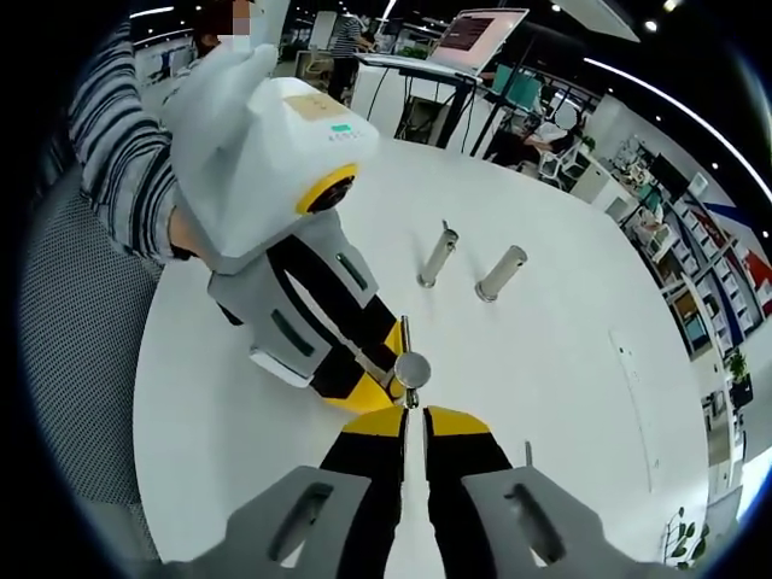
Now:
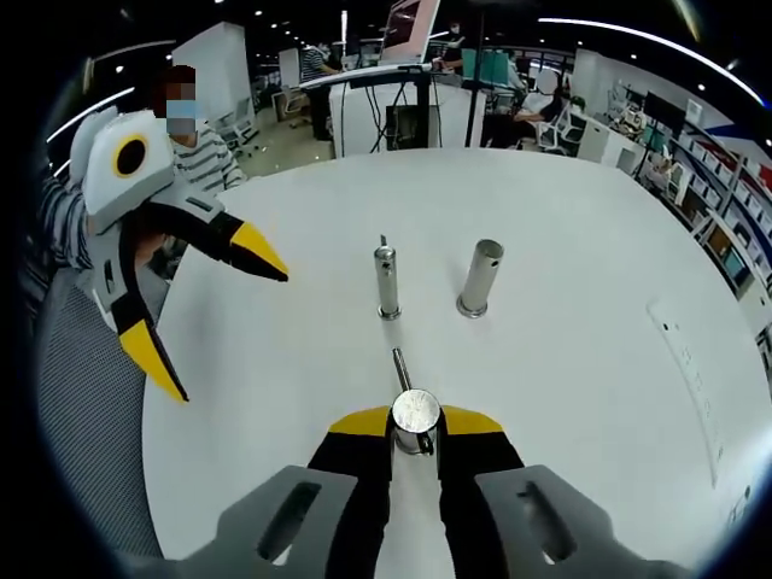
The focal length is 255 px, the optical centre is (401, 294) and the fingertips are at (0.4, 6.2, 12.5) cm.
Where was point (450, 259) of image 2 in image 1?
[471, 250]
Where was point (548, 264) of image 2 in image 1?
[542, 279]
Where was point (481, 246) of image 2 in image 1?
[514, 249]
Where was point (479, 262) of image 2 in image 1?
[508, 260]
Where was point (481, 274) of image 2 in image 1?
[505, 270]
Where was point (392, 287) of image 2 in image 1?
[442, 260]
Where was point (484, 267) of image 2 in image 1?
[510, 265]
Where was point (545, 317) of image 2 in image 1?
[536, 318]
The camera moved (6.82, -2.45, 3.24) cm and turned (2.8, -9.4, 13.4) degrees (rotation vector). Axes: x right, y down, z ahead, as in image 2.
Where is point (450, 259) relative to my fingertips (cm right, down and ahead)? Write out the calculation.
Match in image 1: (471, 250)
Lens distortion: small
Without the rotation = (471, 250) rotated by (-2.8, 9.4, -13.4) degrees = (506, 240)
Shift in x = 506 − 450 = 56 px
Pixels from centre = 506 − 401 = 105 px
Depth = (focal length × move right − pixels from centre × move ahead) / shift = (255 × 6.82 − 105 × 3.24) / 56 = (1739.1 − 340.2) / 56 = 1398.9 / 56 = 25.0 cm
Right of the camera = (x − centre x) × depth / focal length = (450 − 401) × 25.0 / 255 = 4.8 cm
Down from the camera = (y − centre y) × depth / focal length = (259 − 294) × 25.0 / 255 = -3.4 cm
Offset = (right, down, depth) − fingertips = (4.8, -3.4, 25.0) − (0.4, 6.2, 12.5) = (4.4, -9.6, 12.5) cm
Between the fingers? no
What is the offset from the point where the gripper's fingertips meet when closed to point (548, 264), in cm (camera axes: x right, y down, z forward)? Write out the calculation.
Match in image 1: (542, 279)
Lens distortion: large, but it has little effect on this depth
Without the rotation = (542, 279) rotated by (-2.8, 9.4, -13.4) degrees = (594, 249)
Shift in x = 594 − 548 = 46 px
Pixels from centre = 594 − 401 = 193 px
Depth = (focal length × move right − pixels from centre × move ahead) / shift = (255 × 6.82 − 193 × 3.24) / 46 = (1739.1 − 625.32) / 46 = 1113.78 / 46 = 24.2 cm
Right of the camera ≈ 15.8 cm
Down from the camera ≈ -3.2 cm
Offset = (right, down, depth) − fingertips = (15.8, -3.2, 24.2) − (0.4, 6.2, 12.5) = (15.4, -9.4, 11.7) cm
Between the fingers? no
